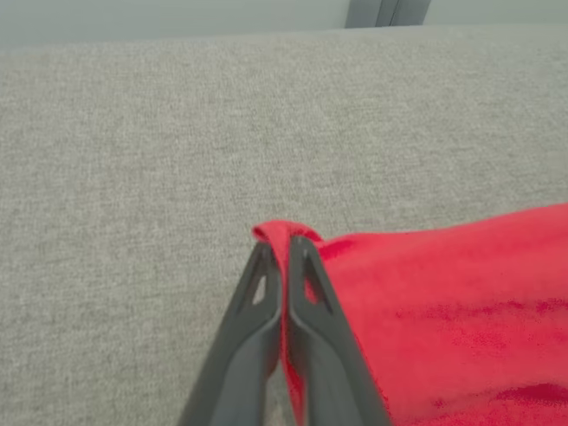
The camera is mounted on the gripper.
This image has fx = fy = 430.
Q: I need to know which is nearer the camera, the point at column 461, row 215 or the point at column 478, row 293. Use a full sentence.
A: Between the point at column 461, row 215 and the point at column 478, row 293, the one closer to the camera is the point at column 478, row 293.
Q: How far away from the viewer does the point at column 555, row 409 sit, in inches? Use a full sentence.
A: Looking through the camera, the point at column 555, row 409 is about 5.4 inches away.
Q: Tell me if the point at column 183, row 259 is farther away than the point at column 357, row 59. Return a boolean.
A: false
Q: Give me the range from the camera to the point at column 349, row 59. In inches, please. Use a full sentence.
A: The estimated depth of the point at column 349, row 59 from the camera is 9.3 inches.
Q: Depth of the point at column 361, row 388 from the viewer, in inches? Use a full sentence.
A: From the lens, the point at column 361, row 388 is about 2.6 inches away.
